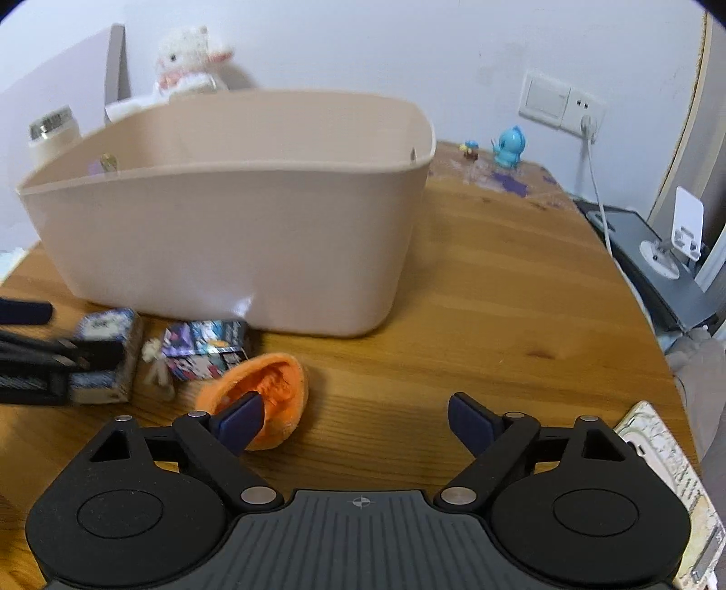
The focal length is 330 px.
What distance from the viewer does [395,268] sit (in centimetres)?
17.7

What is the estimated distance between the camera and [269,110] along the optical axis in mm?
269

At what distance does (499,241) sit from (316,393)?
0.787 feet

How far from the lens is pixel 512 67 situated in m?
0.413

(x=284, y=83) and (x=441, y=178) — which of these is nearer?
(x=441, y=178)

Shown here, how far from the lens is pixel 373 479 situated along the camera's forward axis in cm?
15.5

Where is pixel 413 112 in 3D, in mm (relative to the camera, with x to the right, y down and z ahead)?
(43, -168, 237)

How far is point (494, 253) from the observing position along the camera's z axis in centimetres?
29.7

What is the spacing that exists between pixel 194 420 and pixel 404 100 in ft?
0.918

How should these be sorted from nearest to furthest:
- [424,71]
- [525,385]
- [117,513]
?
[117,513] → [525,385] → [424,71]

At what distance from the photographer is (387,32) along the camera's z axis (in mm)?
406

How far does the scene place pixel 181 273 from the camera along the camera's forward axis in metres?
0.166

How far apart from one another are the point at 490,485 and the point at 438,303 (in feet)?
0.631

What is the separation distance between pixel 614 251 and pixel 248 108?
1.834 ft

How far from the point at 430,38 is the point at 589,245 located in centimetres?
40.9

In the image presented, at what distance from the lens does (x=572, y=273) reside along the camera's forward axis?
0.292 m

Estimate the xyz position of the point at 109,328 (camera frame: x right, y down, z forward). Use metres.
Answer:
(-0.163, 0.006, 0.178)

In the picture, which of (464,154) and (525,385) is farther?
(464,154)

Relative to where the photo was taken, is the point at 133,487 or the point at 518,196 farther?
the point at 518,196

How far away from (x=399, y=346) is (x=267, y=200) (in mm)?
124

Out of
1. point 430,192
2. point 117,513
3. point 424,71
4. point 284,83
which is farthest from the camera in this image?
point 284,83

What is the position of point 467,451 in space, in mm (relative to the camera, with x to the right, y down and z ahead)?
(58, 71, 167)

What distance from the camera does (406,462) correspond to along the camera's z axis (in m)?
0.163
